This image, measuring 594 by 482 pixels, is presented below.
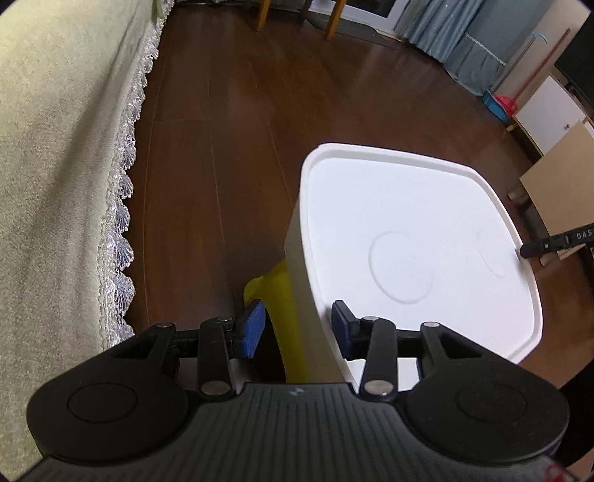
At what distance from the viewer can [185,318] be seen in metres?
0.406

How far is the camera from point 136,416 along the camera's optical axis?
0.044 m

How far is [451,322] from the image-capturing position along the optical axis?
195 millimetres

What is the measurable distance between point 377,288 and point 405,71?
5.095ft

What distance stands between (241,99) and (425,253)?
684mm

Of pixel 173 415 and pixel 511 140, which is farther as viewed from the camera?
pixel 511 140

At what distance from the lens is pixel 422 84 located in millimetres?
1250

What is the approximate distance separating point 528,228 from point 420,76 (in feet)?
3.420

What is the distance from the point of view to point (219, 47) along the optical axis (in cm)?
84.5

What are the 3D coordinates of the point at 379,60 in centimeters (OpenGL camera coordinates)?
(43.5, 96.9, -121.6)

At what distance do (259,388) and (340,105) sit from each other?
0.922 metres

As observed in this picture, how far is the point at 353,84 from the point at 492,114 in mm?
1405

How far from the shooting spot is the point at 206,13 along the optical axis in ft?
3.398

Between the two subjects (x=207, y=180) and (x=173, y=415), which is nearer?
(x=173, y=415)

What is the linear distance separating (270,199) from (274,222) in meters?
0.056

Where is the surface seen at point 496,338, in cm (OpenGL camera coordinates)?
(18.7, -9.1, -20.2)

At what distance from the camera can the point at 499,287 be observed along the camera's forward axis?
23.7 cm

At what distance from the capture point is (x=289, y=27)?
1127 millimetres

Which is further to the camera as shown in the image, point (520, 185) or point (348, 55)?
point (348, 55)

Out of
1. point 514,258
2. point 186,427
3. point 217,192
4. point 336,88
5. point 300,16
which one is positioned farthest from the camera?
point 300,16

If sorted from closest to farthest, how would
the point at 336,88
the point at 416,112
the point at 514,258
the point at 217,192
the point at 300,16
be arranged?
1. the point at 514,258
2. the point at 217,192
3. the point at 336,88
4. the point at 416,112
5. the point at 300,16

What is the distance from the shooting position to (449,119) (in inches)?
43.62

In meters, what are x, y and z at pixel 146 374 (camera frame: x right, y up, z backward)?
(-0.040, -0.035, -0.059)
